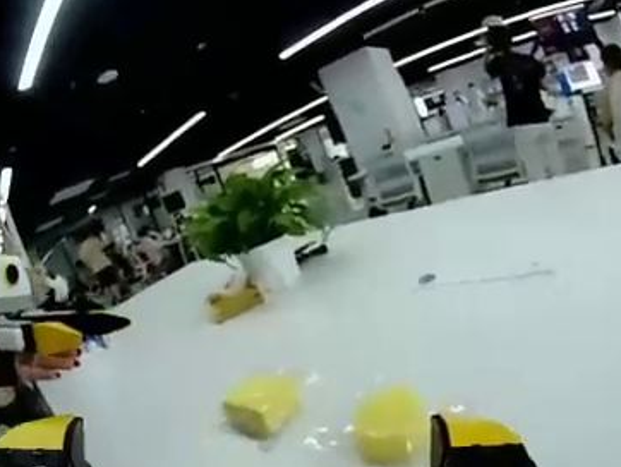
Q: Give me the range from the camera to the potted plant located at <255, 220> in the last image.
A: about 0.87 meters
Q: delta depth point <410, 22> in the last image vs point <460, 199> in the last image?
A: about 3.94 meters
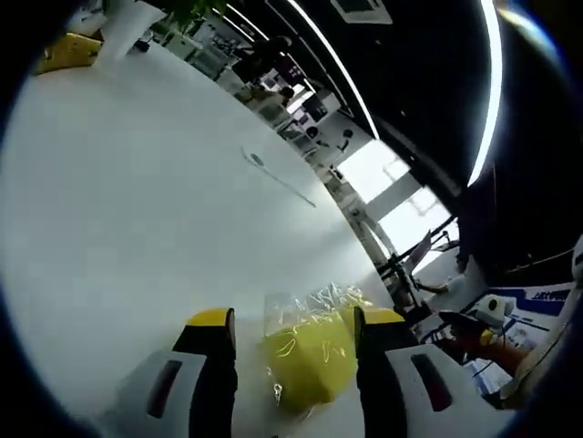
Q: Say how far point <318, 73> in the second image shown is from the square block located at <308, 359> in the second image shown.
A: about 7.39 meters
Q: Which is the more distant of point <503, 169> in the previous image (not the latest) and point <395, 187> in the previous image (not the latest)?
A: point <395, 187> in the previous image (not the latest)
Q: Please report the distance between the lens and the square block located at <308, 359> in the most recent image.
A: about 0.11 meters
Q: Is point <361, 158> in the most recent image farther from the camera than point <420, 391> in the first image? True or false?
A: true
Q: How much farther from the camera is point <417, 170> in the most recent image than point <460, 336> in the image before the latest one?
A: 4.06 meters
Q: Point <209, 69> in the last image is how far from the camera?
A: about 1.97 meters
